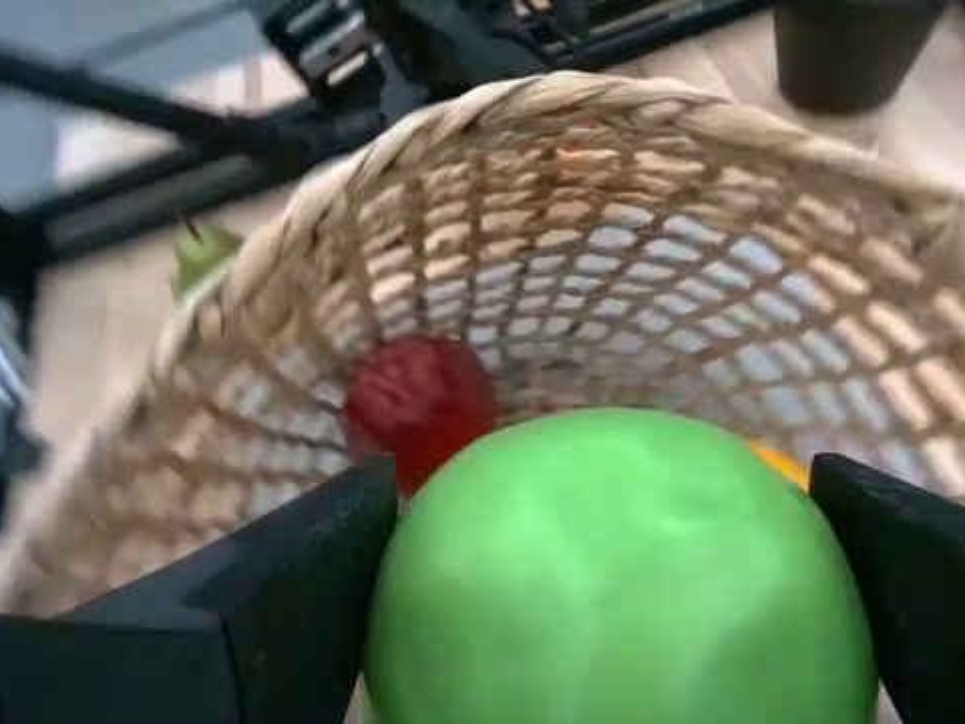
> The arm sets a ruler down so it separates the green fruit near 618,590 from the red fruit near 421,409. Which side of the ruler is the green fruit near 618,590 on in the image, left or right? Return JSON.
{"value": "right"}
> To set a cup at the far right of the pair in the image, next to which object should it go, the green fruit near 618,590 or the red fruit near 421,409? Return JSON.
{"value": "the green fruit"}
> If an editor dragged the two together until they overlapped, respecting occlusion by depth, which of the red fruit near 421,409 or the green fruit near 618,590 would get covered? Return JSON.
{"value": "the red fruit"}
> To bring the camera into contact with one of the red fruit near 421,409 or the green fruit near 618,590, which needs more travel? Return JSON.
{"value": "the red fruit"}
